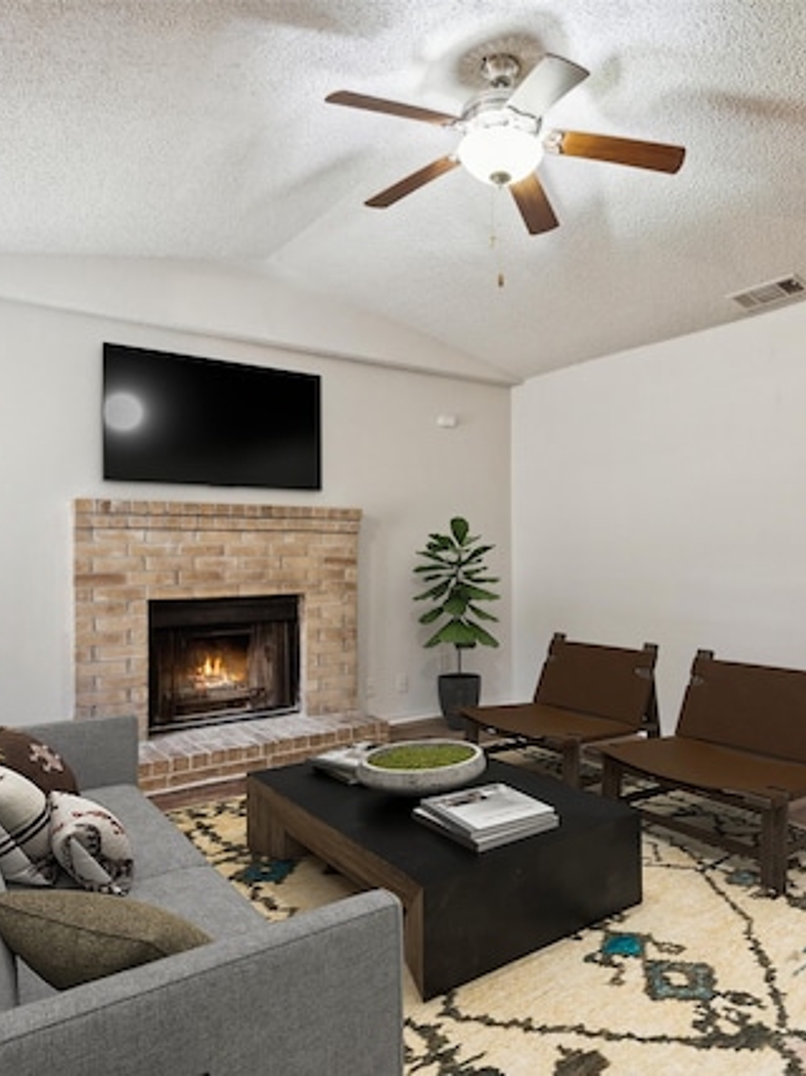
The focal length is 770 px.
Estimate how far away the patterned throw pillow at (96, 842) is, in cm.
192.0
